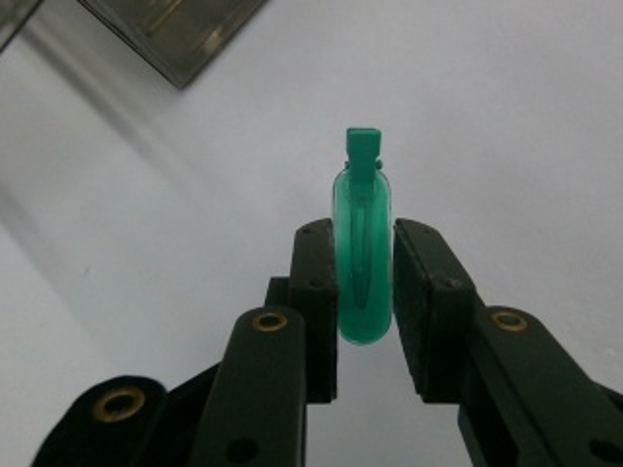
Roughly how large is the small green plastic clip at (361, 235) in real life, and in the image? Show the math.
True span ≈ 4.7 cm
Opposite edges: (358, 129), (365, 343)
Span in pixels = √((365 − 358)² + (343 − 129)²) = 214 px
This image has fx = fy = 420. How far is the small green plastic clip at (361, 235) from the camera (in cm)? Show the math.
Distance = focal length × true span ÷ span in pixels = 420 × 4.7 ÷ 214 = 9.2 cm
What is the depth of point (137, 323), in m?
0.177
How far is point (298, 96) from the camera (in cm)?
18.3
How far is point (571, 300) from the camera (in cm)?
15.0
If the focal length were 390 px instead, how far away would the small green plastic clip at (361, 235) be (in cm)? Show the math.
Distance = focal length × true span ÷ span in pixels = 390 × 4.7 ÷ 214 = 8.6 cm
